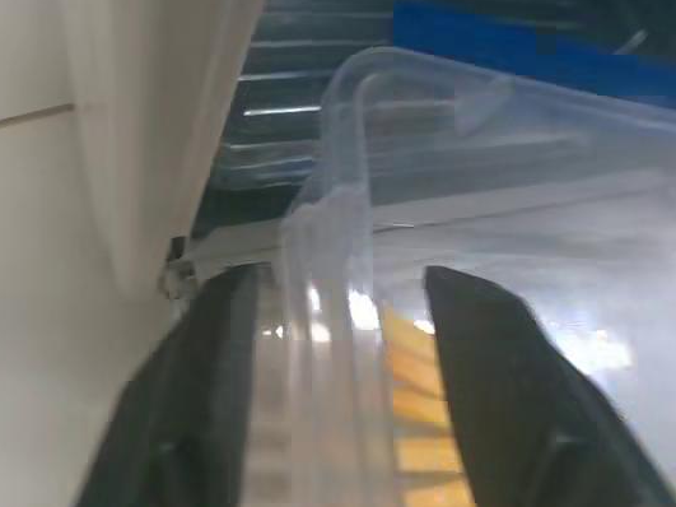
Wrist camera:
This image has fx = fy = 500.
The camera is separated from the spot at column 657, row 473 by 2.5 in.
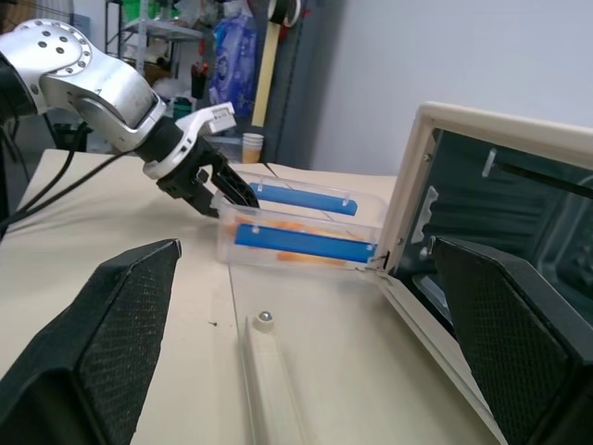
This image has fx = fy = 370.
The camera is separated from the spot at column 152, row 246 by 3.5 in.
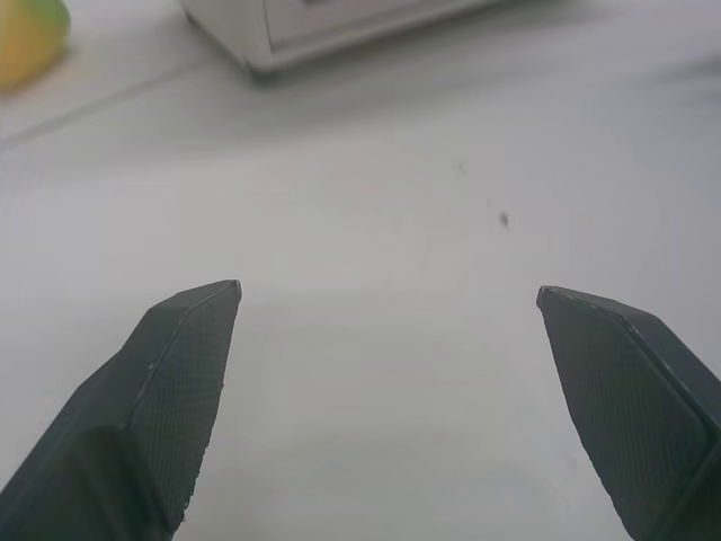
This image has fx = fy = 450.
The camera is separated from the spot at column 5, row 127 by 9.9 in.
